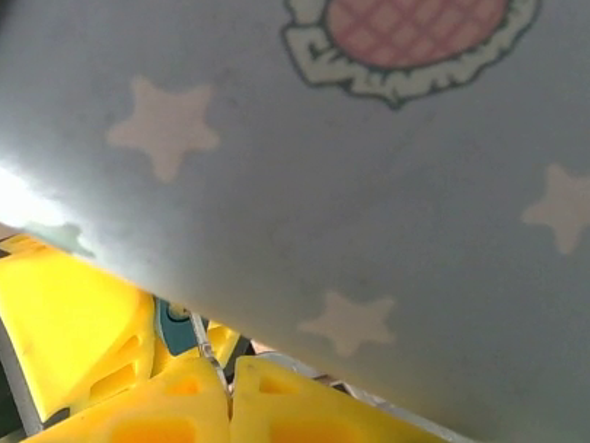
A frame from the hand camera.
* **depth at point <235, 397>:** 8 centimetres.
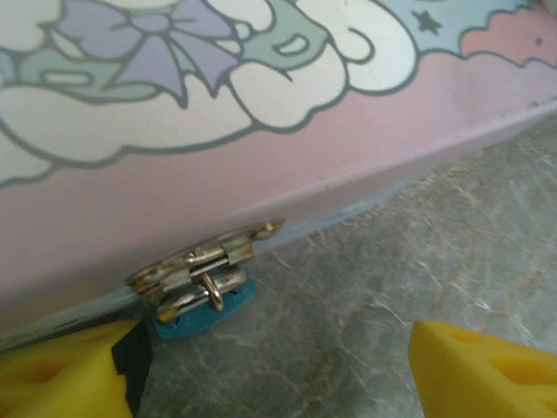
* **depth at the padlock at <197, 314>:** 9 centimetres.
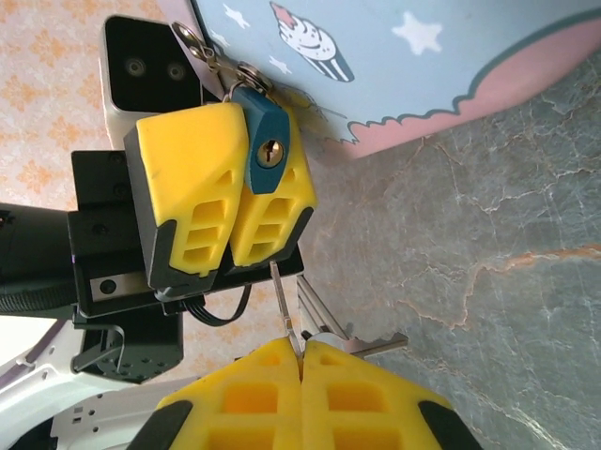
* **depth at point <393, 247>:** 31 centimetres.
